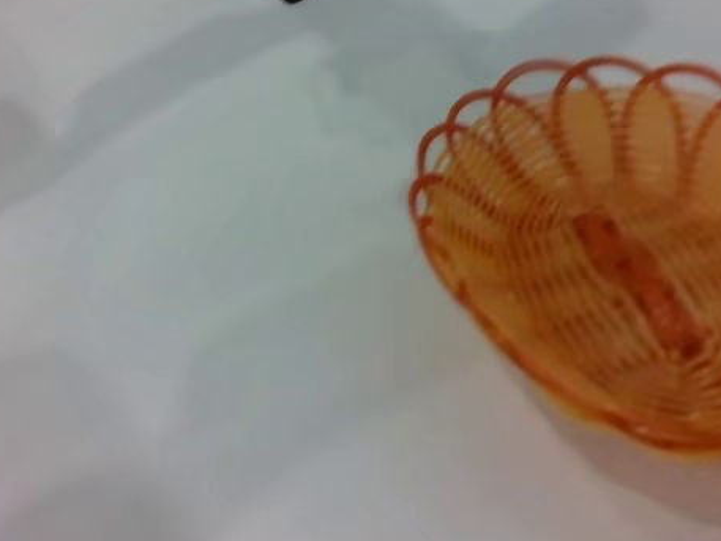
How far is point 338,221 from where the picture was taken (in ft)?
1.435

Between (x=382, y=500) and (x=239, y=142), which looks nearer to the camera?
(x=382, y=500)

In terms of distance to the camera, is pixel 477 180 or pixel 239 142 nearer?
pixel 477 180

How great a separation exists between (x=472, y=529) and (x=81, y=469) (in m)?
0.151

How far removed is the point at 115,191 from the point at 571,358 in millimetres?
263

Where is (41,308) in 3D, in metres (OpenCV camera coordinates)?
(-0.144, 0.017, 0.436)

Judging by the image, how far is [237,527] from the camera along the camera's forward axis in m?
0.331

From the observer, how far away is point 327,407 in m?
0.360

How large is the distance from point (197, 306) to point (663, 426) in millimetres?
204

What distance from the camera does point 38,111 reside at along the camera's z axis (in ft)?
1.857

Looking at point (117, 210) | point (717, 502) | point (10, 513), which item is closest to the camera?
point (717, 502)

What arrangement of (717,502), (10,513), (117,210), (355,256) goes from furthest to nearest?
(117,210), (355,256), (10,513), (717,502)

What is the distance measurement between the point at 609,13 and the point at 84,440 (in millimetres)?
347

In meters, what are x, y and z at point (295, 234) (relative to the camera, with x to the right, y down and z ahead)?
(-0.030, -0.017, 0.437)

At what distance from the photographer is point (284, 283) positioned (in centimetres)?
41.5

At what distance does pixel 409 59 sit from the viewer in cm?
52.4

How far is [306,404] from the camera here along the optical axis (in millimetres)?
363

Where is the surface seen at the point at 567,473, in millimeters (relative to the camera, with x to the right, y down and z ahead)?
(69, 68, 320)

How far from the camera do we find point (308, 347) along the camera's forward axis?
38.4 cm

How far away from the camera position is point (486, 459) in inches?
12.98

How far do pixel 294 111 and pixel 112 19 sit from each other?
19.3cm

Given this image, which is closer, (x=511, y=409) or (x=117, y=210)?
(x=511, y=409)

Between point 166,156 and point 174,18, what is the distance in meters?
0.154
